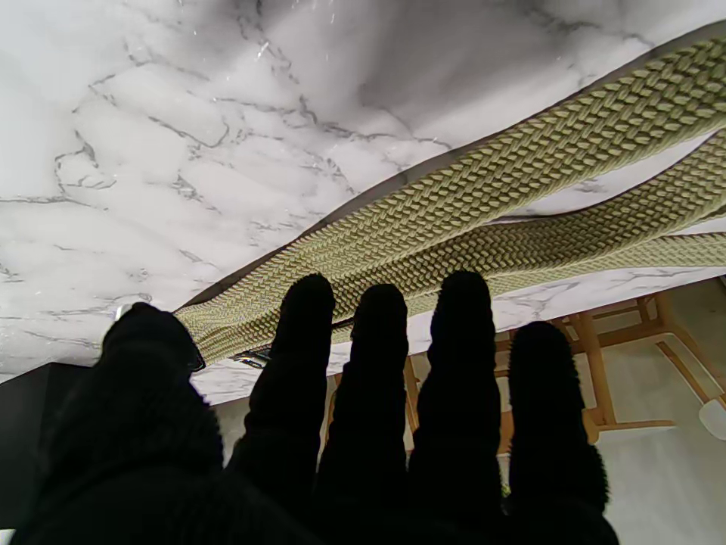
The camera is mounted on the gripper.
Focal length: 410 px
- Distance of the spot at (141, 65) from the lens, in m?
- The depth is 0.133 m.
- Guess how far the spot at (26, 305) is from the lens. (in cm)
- It's about 27.4 cm away.
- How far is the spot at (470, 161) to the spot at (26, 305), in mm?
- Estimated: 300 mm.
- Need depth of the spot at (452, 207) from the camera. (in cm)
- That's 19.4 cm.
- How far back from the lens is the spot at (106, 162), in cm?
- Estimated at 16.9 cm.
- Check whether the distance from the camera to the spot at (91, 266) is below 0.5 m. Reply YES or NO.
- YES
